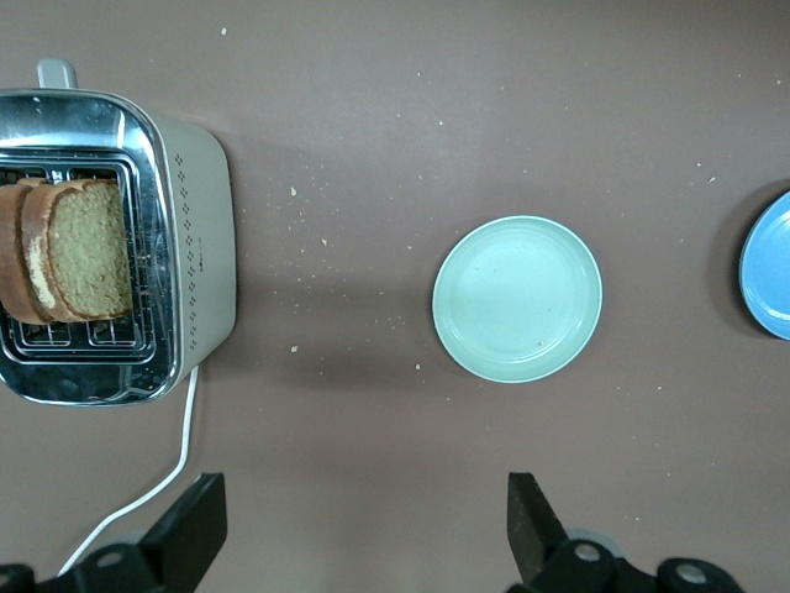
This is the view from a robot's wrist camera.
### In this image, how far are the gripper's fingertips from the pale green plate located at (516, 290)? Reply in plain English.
Around 43.9 centimetres to the pale green plate located at (516, 290).

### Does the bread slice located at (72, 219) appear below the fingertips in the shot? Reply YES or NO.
NO.

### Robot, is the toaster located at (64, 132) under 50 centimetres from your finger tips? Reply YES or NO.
YES

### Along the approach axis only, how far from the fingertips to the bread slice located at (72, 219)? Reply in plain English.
18.4 centimetres forward.

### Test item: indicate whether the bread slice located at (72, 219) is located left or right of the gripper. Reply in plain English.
Left, as far as I can tell.

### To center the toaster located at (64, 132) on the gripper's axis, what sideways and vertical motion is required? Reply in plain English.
Aligning the claw with the toaster located at (64, 132) in the end effector's frame takes 23.6 centimetres left and 16.9 centimetres up.

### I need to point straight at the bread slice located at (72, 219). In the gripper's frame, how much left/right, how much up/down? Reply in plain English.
To line the gripper up with the bread slice located at (72, 219) in its own frame, it should move 22.4 centimetres left and 10.5 centimetres up.

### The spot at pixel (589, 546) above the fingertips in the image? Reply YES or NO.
NO.

